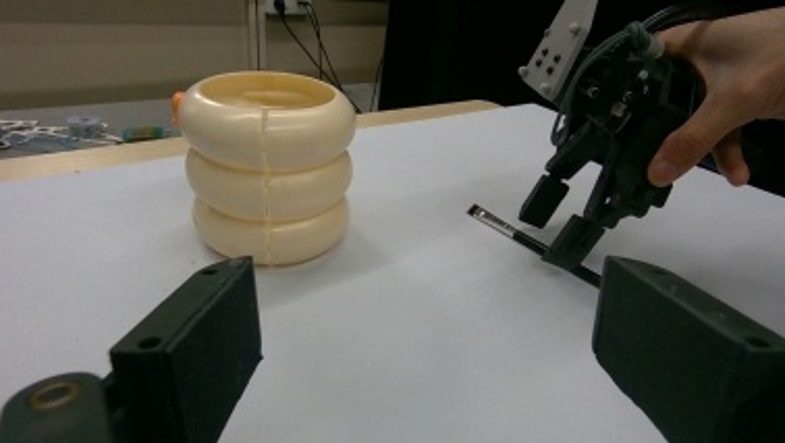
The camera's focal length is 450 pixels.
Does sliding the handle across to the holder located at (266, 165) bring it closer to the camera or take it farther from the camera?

closer

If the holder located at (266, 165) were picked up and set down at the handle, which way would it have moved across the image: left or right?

right

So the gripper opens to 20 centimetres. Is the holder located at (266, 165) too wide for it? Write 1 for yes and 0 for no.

0

